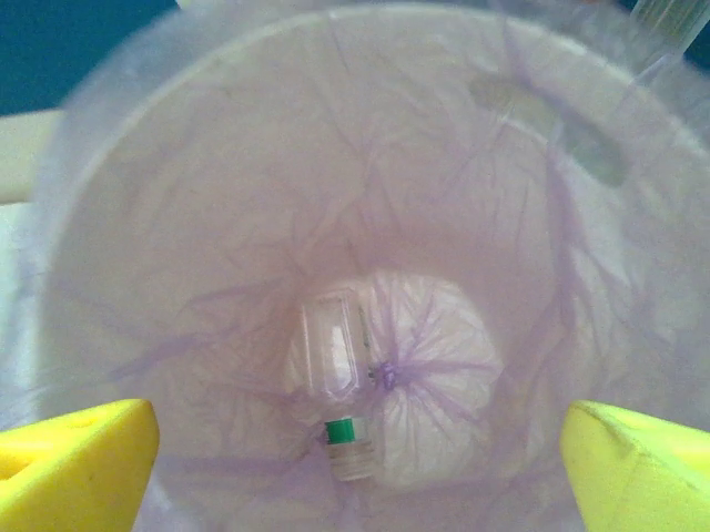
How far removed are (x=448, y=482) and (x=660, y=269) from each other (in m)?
0.28

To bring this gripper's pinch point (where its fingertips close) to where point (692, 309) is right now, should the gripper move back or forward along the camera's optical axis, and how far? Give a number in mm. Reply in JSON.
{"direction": "forward", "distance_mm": 68}

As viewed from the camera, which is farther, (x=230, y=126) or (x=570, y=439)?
(x=230, y=126)

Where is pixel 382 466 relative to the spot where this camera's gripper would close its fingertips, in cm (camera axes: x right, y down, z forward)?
(2.5, 14.9, 30.3)

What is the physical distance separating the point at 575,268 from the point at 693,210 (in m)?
0.09

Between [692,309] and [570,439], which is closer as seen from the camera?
[570,439]

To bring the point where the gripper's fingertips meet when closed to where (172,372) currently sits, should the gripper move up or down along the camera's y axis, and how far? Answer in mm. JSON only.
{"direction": "down", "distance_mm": 25}

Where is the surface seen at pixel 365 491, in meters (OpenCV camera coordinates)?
(0.011, 0.202, 0.388)

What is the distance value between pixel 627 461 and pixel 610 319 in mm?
168

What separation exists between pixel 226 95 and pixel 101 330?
123mm

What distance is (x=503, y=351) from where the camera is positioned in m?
0.40

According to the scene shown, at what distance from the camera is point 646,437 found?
7.3 cm

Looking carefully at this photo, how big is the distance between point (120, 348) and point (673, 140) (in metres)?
0.24

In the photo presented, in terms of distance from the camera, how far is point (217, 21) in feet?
0.61

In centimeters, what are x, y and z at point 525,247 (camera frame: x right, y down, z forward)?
(11.6, -1.2, 29.3)

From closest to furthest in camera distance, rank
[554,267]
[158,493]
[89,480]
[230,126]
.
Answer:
1. [89,480]
2. [158,493]
3. [230,126]
4. [554,267]

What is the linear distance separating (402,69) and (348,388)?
0.952 ft

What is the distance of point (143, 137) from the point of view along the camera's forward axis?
7.74 inches

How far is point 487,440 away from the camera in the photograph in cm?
39.0

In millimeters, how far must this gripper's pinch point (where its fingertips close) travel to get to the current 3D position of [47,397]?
125

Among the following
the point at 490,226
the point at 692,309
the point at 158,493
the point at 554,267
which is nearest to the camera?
the point at 692,309

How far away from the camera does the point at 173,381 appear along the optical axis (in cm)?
23.9

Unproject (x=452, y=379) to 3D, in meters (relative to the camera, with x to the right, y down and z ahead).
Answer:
(0.095, 0.109, 0.419)

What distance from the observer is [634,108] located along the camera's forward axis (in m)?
0.17

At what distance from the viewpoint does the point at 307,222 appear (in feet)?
1.12

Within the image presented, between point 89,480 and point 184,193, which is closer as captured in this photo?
point 89,480

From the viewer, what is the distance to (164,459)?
20.7cm
